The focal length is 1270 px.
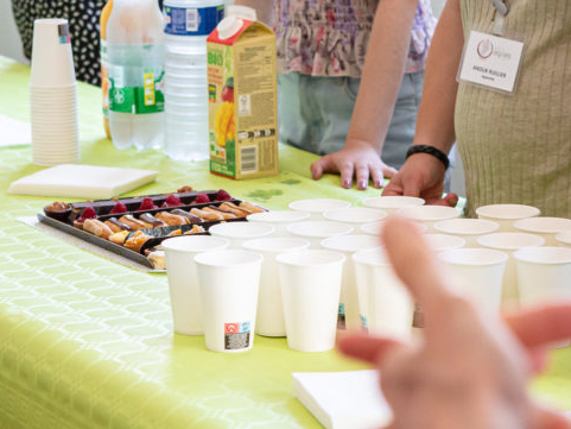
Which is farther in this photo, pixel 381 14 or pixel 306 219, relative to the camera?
pixel 381 14

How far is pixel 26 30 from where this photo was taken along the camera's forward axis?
10.4 feet

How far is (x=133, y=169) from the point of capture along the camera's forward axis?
2034mm

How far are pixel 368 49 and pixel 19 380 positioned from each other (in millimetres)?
1199

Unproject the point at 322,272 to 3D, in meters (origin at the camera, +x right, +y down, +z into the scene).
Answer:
(0.04, 0.06, 1.25)

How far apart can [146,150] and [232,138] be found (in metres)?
0.30

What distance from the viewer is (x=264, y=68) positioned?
1.94 metres

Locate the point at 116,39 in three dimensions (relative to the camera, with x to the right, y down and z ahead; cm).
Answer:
(-28, -29, 213)

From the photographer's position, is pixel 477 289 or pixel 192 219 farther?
pixel 192 219

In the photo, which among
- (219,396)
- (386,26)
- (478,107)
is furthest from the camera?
(386,26)

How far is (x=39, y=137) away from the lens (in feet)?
7.00

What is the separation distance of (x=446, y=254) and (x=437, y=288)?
0.76 meters

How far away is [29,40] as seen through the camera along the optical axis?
3.13 meters

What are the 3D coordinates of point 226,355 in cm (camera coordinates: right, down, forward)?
(-6, 14, 127)

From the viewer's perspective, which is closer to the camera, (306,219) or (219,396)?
(219,396)

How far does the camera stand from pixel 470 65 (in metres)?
1.93

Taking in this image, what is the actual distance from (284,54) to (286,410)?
5.02ft

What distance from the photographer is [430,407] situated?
0.49 meters

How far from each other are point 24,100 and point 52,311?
1358 mm

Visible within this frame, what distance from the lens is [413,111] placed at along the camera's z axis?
2585 mm

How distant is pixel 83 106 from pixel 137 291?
3.93 ft

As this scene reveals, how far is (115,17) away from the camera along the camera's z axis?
2119mm

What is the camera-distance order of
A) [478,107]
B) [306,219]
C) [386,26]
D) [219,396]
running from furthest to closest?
[386,26]
[478,107]
[306,219]
[219,396]
